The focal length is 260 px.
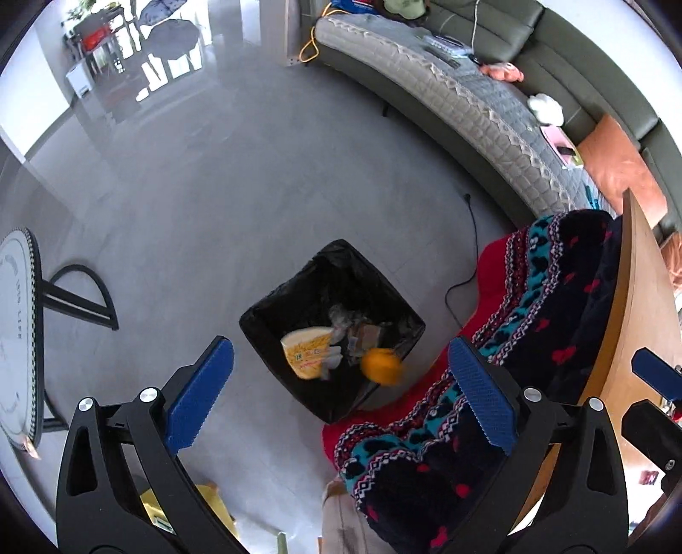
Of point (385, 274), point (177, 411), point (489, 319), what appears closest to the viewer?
point (177, 411)

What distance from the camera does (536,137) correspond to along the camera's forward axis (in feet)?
2.155

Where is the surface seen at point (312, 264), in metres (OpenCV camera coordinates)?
(-0.073, -0.021, 0.640)

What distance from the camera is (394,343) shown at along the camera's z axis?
676 millimetres

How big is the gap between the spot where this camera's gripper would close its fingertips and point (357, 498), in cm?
36.9

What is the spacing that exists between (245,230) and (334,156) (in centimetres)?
48.8

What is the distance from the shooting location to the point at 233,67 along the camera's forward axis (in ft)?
4.076

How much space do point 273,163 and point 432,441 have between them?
1061mm

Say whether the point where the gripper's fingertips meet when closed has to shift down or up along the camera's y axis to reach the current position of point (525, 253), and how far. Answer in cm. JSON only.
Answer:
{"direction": "up", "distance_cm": 8.8}

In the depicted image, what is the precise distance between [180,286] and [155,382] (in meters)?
0.348

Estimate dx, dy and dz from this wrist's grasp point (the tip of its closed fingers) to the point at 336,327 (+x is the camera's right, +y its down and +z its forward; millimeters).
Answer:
(-16, 127, 629)

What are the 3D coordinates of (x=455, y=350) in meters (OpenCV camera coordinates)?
(0.048, 0.033, 0.101)

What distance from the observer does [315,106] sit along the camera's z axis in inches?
44.74

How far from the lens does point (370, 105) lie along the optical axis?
1.178 metres

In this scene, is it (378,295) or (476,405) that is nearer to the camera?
(476,405)

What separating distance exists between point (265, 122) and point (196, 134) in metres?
0.355

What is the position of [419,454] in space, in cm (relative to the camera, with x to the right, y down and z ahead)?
(13.3, 31.4, 36.2)

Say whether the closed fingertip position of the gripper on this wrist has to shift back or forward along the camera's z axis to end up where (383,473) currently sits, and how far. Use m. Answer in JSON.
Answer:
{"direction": "forward", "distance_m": 0.179}

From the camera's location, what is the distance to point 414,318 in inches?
25.07

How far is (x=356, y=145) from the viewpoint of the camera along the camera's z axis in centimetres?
107.3

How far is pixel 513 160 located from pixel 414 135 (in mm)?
586

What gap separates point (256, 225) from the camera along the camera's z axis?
2.930 ft

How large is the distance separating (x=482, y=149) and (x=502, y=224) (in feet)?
1.379

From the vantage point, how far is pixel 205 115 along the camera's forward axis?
1064mm

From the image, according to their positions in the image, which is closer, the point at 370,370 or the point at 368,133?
the point at 370,370

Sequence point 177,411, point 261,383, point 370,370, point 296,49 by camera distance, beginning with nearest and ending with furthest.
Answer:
point 177,411 < point 370,370 < point 261,383 < point 296,49

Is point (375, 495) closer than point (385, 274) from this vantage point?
Yes
